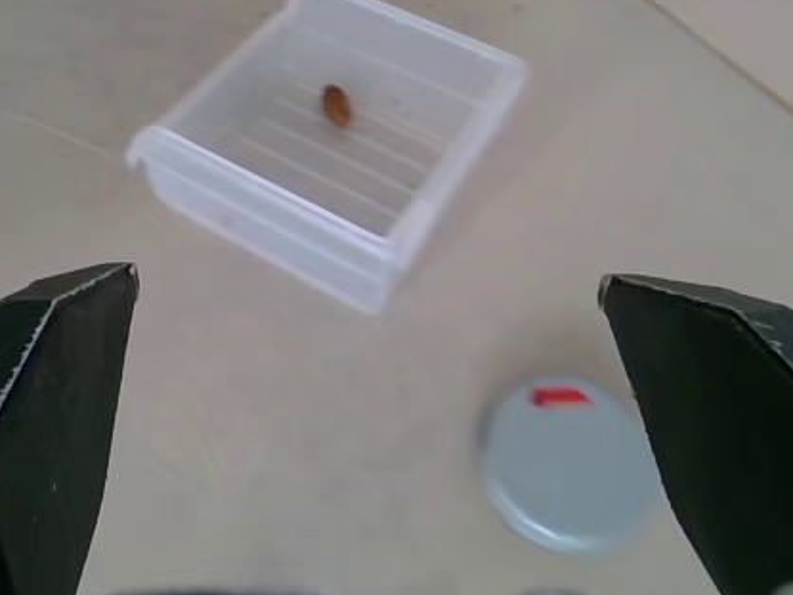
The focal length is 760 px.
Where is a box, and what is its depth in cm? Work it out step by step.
Pixel: (335, 134)
Edge pixels: (247, 249), (392, 6)
Span in the image = sqrt((392 - 247)^2 + (249 - 6)^2) = 283 px
Physical span: about 10.7 cm
Distance = focal length * physical span / span in the image = 760 * 10.7 / 283 = 28.7 cm
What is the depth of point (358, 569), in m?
0.203
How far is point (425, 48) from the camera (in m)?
0.284
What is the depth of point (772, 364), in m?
0.070
